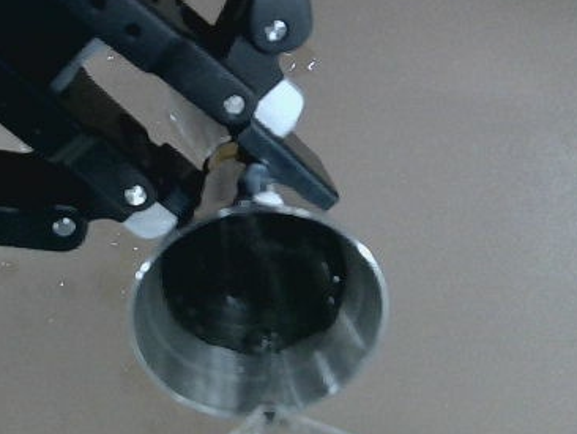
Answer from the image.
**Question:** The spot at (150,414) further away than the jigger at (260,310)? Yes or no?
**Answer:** Yes

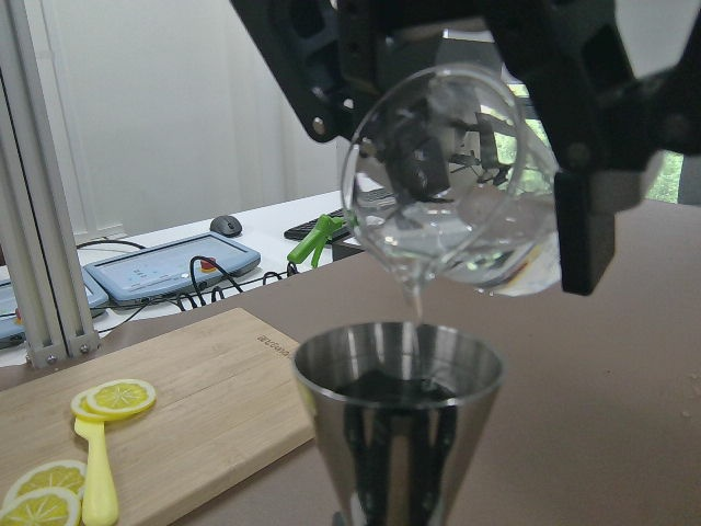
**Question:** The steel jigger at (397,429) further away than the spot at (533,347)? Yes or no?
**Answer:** No

